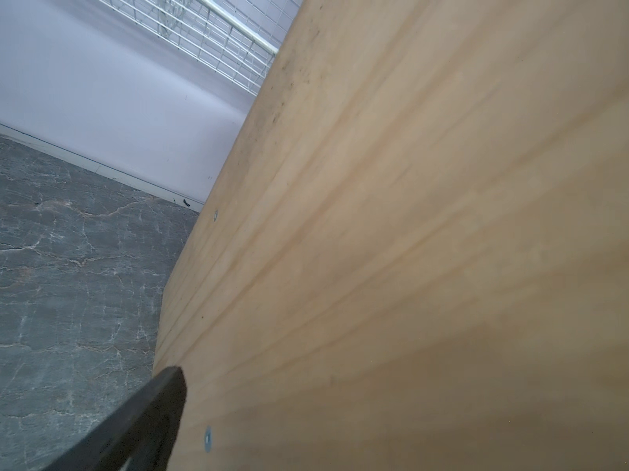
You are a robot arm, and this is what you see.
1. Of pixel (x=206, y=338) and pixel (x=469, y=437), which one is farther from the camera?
Pixel (x=206, y=338).
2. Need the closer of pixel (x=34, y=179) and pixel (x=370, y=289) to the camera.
Pixel (x=370, y=289).
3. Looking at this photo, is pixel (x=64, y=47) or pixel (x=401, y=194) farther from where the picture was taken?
Pixel (x=64, y=47).
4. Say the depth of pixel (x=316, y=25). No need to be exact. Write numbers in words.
One hundred twenty-six millimetres.
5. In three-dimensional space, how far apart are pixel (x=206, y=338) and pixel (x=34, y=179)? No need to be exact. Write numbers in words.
Three hundred forty-seven millimetres.
